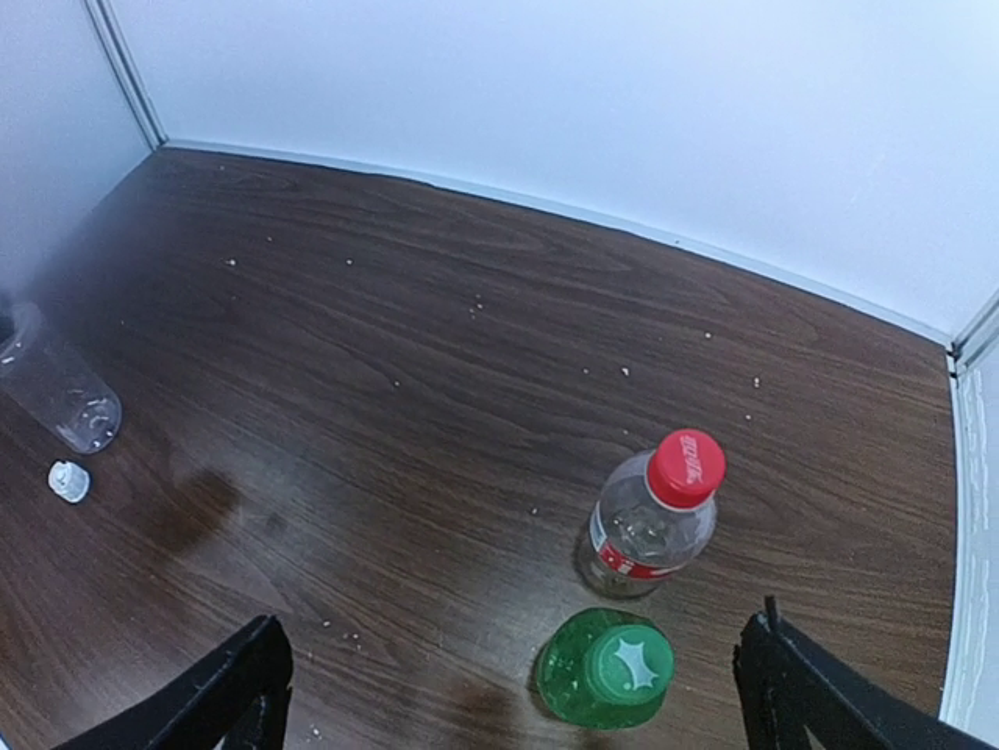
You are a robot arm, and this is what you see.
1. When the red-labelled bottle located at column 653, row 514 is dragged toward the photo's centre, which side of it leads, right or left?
Left
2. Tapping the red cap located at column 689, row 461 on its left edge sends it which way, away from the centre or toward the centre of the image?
Away from the centre
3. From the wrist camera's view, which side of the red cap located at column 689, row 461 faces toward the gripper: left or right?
Left
